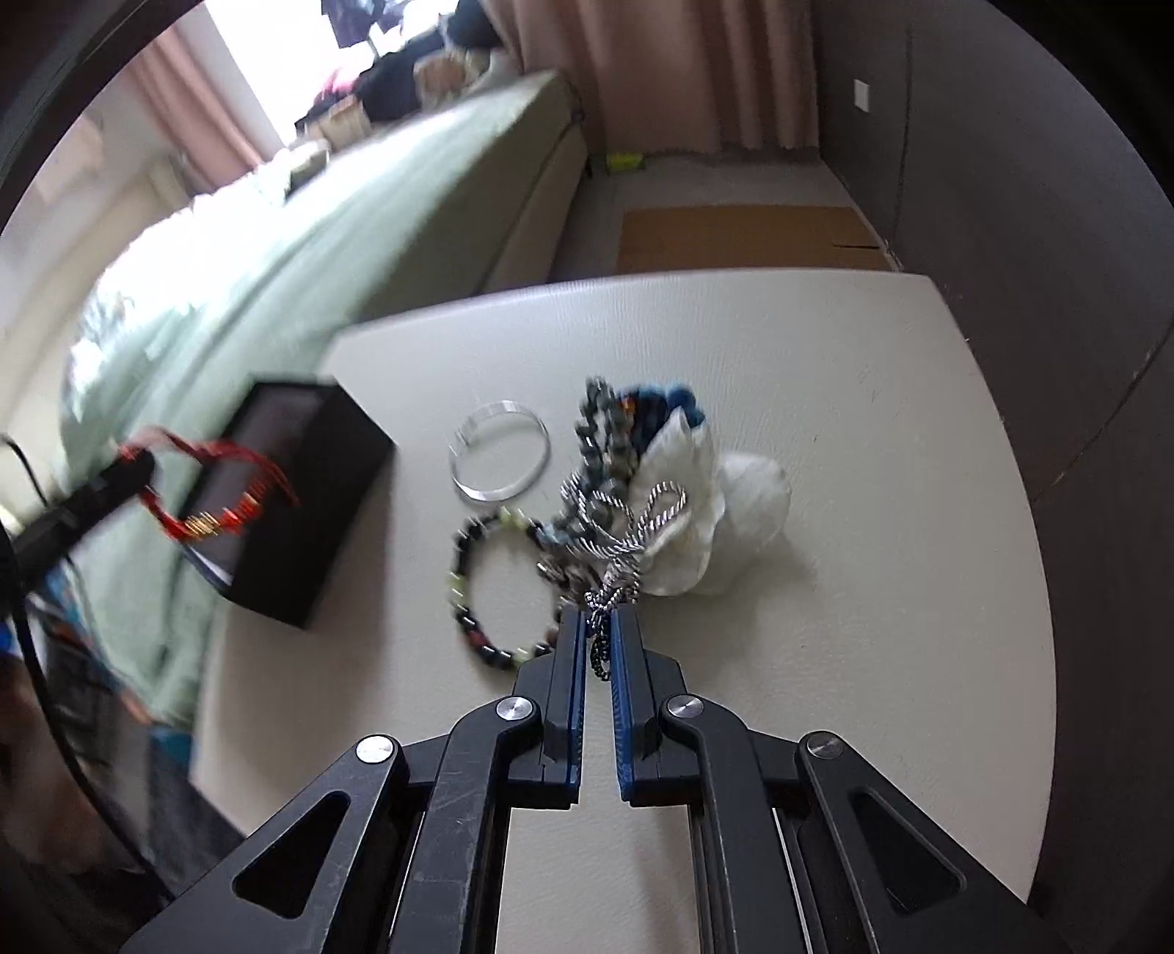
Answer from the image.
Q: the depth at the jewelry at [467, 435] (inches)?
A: Approximately 9.0 in.
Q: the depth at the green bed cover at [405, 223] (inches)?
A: Approximately 17.1 in.
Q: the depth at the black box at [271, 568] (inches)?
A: Approximately 6.9 in.
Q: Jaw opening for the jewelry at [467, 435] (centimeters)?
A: Approximately 5.4 cm.
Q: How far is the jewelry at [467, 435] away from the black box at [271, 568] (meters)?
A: Approximately 0.122 m.
